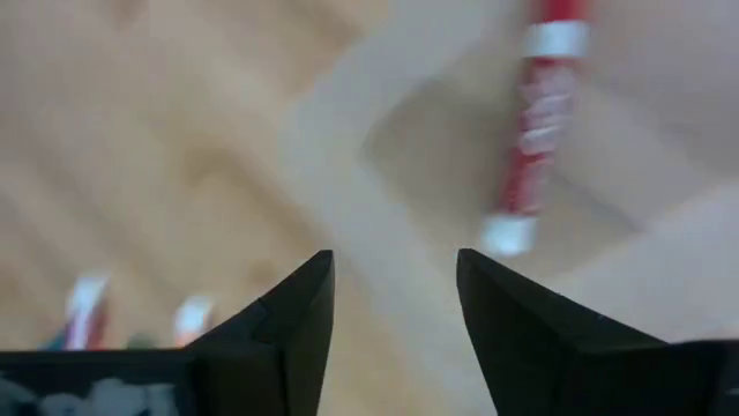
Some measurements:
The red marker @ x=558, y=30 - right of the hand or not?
yep
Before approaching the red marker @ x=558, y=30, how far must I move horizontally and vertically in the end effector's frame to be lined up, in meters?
right 0.065 m / up 0.069 m
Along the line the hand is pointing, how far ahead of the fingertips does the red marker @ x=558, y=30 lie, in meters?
approx. 0.068 m
